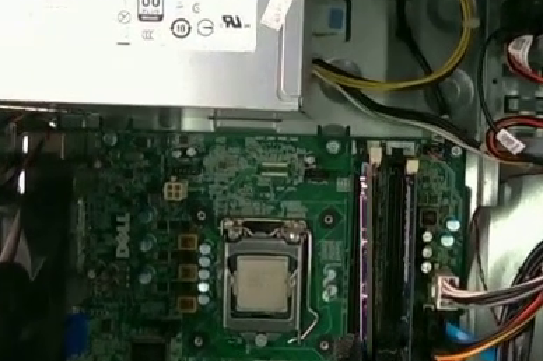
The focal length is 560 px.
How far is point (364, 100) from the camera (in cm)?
31.8
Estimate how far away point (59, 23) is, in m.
0.184
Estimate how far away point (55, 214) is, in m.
0.266
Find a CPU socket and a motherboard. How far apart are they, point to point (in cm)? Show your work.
CPU socket: at (262, 248), depth ≈ 32.2 cm
Motherboard: at (219, 269), depth ≈ 32.5 cm
Gap across the image ≈ 2.9 cm
Depth gap = 32.5 - 32.2 = 0.3 cm
Total distance = √(gap across the image² + depth gap²) = √(2.9² + 0.3²) = 2.9 cm
